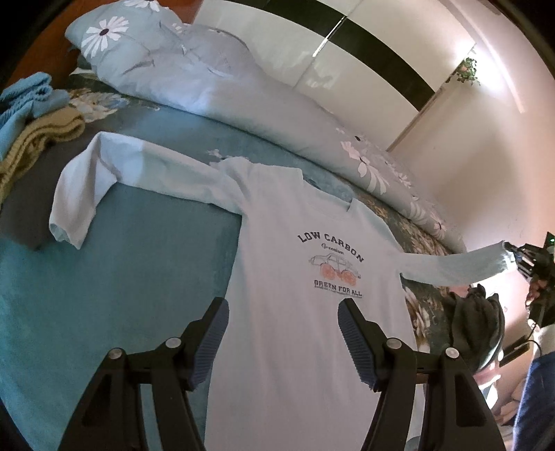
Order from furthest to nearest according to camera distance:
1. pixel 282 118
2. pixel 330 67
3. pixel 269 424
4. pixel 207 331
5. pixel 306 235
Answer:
pixel 330 67
pixel 282 118
pixel 306 235
pixel 269 424
pixel 207 331

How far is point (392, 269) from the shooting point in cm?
40.5

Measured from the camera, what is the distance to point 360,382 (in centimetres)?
21.1

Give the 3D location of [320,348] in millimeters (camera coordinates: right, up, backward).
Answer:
(46, -121, -219)

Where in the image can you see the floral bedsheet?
[95, 104]

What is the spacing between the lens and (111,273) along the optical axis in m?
0.16

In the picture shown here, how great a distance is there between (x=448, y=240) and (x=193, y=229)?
3.382 feet

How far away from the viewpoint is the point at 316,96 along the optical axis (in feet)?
4.66

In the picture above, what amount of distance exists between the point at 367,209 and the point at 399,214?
0.30 m

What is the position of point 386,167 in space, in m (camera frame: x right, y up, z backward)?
(0.470, 0.334, -0.820)

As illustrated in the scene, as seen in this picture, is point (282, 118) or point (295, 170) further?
point (282, 118)

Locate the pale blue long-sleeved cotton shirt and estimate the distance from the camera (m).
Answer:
[305,312], 0.241 m

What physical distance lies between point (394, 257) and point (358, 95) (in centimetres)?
162.1

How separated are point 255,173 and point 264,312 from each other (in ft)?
0.83

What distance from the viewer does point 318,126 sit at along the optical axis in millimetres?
622

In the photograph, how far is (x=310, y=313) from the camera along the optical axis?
0.24 metres

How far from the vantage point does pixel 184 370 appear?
0.06m

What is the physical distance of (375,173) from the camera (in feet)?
1.97

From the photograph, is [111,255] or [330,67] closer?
[111,255]
